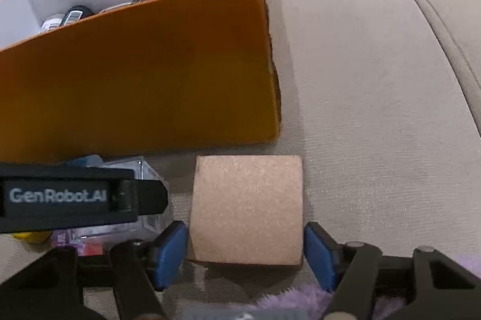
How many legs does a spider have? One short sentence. A spider has eight legs.
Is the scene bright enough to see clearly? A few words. Yes, fairly well lit
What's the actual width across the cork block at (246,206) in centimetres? 4.8 cm
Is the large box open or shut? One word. Open
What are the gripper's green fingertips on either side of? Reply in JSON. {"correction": "the fingertips are blue, not green", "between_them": "a brown cube"}
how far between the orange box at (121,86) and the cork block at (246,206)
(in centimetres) 9.4 cm
